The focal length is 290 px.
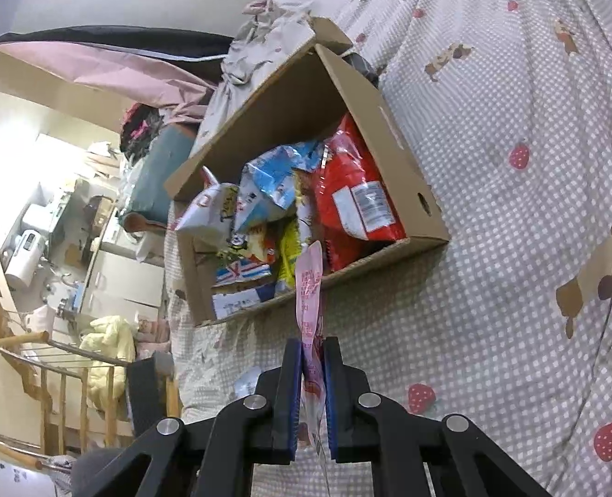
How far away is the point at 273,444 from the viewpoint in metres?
0.061

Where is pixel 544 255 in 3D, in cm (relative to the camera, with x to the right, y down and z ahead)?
(15.8, 0.1, 14.0)

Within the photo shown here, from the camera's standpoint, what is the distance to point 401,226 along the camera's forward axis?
174 millimetres

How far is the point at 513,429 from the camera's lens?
4.59 inches

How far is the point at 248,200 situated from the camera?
0.280 meters

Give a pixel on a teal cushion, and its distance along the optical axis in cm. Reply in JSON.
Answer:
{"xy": [157, 170], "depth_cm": 68.9}

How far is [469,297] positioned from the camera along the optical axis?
177mm

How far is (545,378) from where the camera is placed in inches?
4.56

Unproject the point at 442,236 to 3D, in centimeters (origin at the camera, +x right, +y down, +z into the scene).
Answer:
(10.2, -1.1, 19.7)

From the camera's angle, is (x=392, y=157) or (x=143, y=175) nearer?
(x=392, y=157)

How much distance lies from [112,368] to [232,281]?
1.737 metres

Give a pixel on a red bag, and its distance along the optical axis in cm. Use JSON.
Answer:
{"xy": [352, 189], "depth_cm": 19.0}

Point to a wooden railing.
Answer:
(22, 341)

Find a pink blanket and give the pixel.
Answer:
[106, 63]

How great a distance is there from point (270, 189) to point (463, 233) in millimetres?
169

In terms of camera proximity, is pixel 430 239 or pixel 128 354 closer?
pixel 430 239

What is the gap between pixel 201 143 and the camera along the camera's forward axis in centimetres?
73.3

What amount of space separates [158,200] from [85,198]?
9.201 ft

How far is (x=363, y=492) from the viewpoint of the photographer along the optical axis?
0.168m

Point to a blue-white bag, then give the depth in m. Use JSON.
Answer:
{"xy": [268, 183], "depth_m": 0.258}

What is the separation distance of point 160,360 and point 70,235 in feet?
6.968

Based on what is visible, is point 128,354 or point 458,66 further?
point 128,354

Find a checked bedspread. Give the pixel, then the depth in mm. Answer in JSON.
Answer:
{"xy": [531, 245], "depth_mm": 150}
